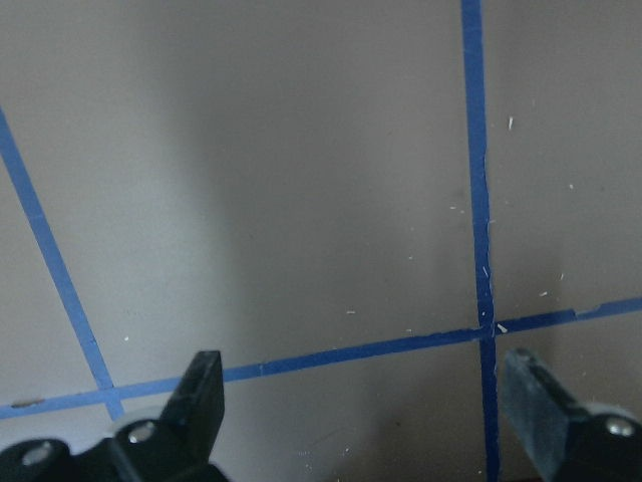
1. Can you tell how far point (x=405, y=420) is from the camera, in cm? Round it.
About 31 cm
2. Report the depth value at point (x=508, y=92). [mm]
About 239 mm
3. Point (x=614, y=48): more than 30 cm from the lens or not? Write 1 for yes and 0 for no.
0
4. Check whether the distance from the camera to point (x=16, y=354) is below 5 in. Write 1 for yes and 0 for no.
0
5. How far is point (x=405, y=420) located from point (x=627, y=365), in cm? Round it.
About 15 cm
